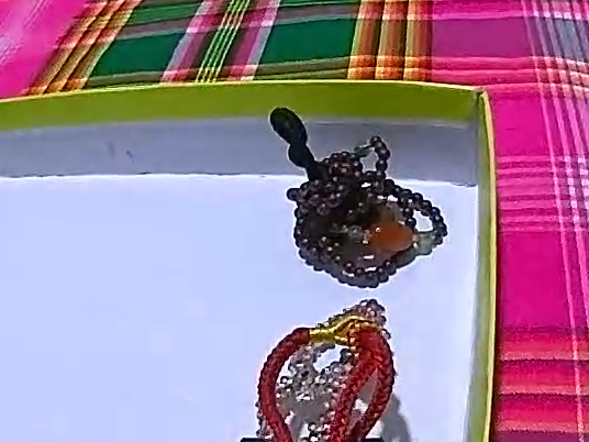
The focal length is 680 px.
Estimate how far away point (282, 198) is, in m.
0.20
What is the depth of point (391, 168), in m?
0.20
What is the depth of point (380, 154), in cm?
17.2
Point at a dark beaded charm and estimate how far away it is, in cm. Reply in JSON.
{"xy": [356, 231], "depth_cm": 17.1}
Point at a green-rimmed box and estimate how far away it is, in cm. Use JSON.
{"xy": [76, 310], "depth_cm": 18.6}
